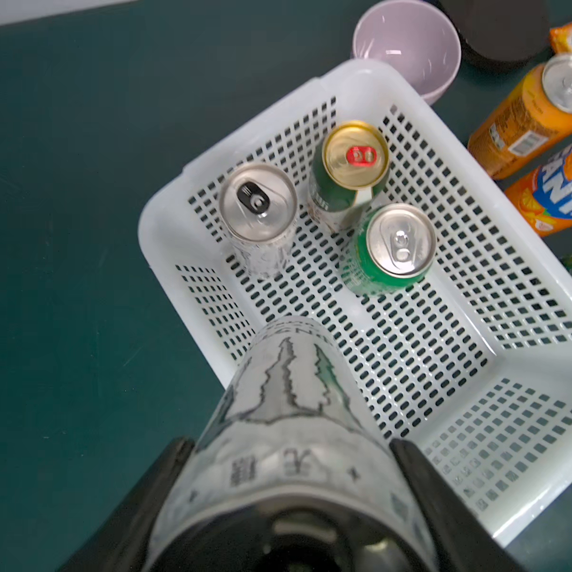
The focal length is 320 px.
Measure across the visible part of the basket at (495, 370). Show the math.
Real size ≈ 36.4 cm
Edge pixels: (232, 133), (546, 506)
Apparent size = sqrt((546 - 232)^2 + (506 - 133)^2) = 488 px
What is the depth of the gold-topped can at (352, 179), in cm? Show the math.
Real size ≈ 5.9 cm
Edge pixels: (316, 151), (374, 197)
Apparent size = sqrt((374 - 316)^2 + (197 - 151)^2) = 74 px
Distance from the camera = focal length * real size / apparent size = 320 * 5.9 / 74 = 25.5 cm
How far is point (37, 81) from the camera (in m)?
0.39
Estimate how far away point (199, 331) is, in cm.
24.2
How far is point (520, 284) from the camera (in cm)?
28.1
